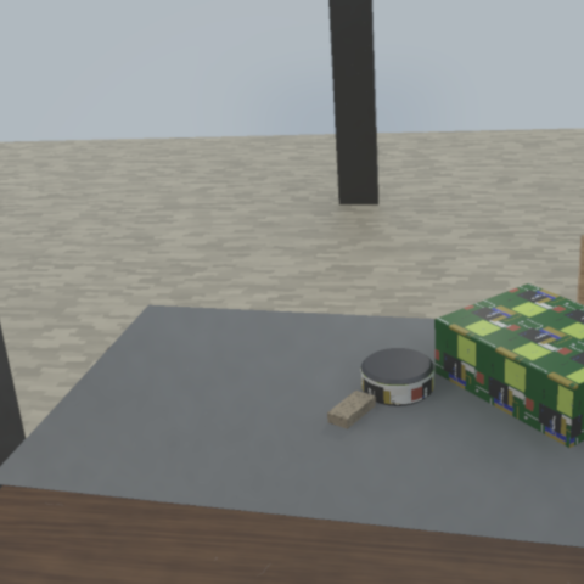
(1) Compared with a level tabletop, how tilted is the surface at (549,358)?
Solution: about 0 deg
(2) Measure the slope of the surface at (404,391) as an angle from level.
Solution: about 90 deg
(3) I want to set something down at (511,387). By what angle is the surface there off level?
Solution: about 90 deg
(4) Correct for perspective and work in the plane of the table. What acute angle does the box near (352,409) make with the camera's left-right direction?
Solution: about 53 deg
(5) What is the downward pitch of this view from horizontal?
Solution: about 24 deg
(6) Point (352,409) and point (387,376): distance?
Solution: about 2.3 inches
